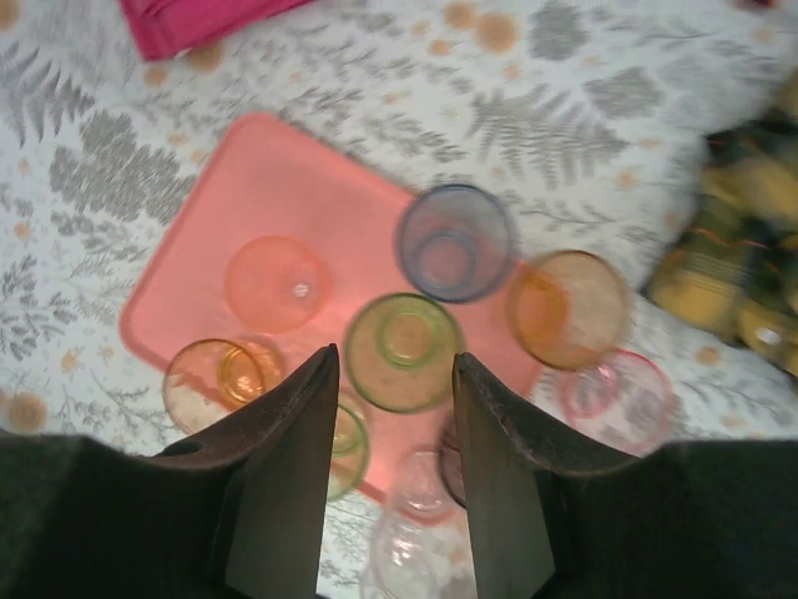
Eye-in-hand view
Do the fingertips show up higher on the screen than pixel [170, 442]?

yes

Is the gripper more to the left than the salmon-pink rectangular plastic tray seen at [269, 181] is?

no

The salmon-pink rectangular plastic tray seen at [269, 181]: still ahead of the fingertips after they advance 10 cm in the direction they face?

yes

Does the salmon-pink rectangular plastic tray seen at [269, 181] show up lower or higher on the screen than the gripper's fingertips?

higher

